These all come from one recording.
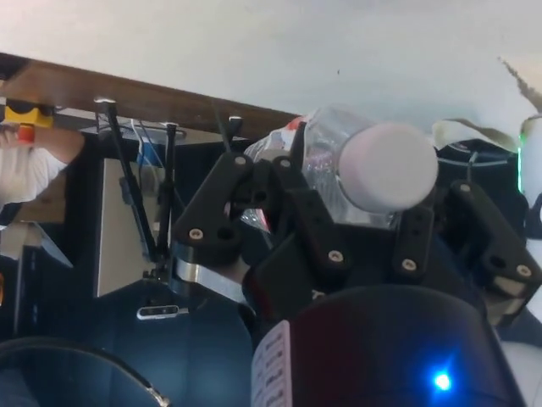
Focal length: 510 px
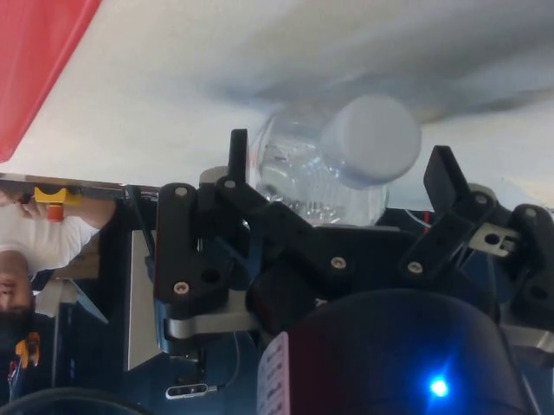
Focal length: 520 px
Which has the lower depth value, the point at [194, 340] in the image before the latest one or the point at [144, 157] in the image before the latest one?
point at [144, 157] in the image before the latest one

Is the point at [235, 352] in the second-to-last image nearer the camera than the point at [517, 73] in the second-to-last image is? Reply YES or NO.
NO

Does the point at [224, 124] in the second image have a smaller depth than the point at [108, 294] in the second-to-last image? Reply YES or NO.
YES

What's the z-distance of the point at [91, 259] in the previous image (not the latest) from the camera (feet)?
10.4

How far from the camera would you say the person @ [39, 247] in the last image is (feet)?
6.1

